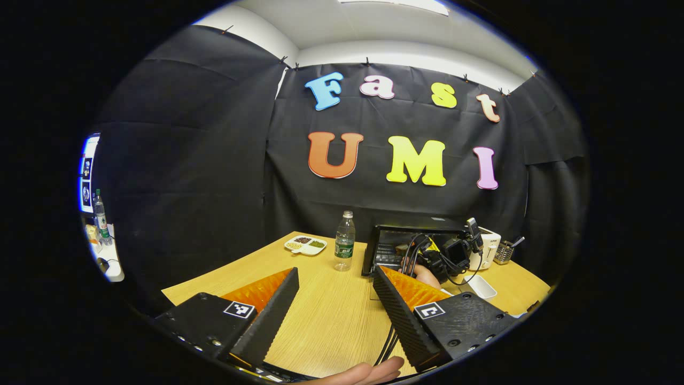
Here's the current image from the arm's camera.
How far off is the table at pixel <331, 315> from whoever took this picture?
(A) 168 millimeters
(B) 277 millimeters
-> B
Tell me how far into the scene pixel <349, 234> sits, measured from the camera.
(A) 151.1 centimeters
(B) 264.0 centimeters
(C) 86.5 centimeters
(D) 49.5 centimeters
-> D
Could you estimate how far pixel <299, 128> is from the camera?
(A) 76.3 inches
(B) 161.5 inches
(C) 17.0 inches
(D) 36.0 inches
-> D
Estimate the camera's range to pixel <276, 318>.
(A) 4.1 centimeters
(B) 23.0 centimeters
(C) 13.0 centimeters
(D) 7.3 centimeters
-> D
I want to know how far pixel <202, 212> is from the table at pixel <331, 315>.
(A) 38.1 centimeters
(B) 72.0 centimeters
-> B
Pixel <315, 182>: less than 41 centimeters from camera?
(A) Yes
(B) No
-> B
